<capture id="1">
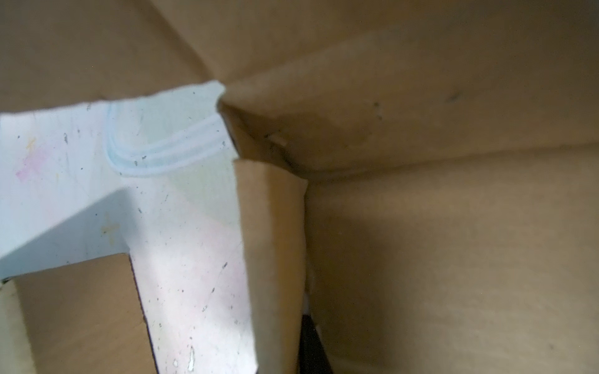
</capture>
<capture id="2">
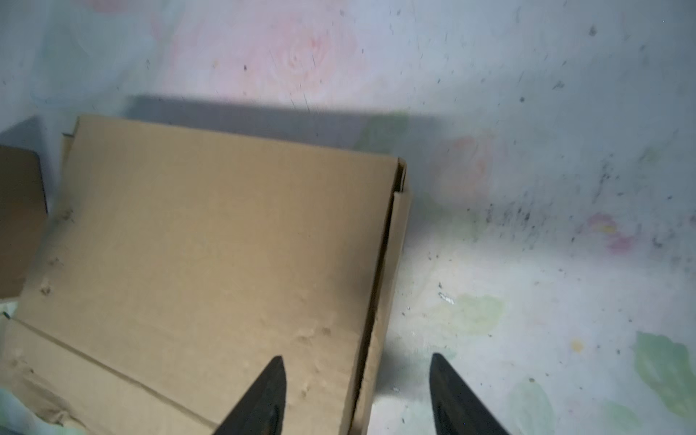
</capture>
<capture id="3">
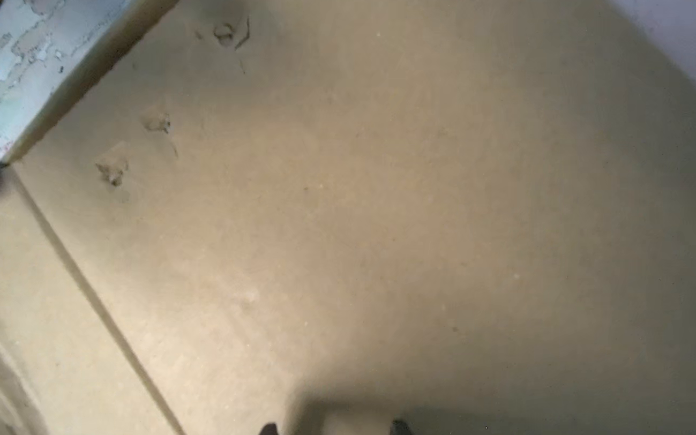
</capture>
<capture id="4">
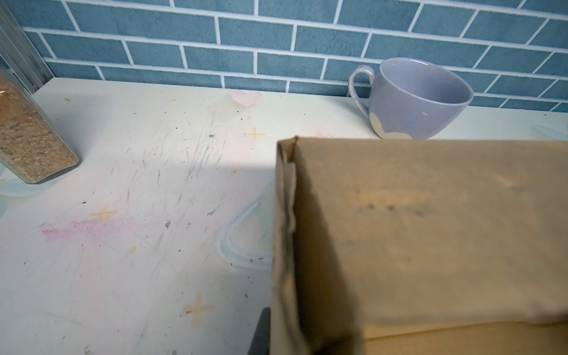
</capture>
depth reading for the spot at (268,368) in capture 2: 8 centimetres.
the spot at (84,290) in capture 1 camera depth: 12 centimetres.
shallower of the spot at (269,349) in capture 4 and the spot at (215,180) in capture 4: The spot at (269,349) in capture 4.
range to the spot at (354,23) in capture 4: 36 centimetres.
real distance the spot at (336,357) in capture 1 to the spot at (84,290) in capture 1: 14 centimetres.
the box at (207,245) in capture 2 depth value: 16 centimetres.
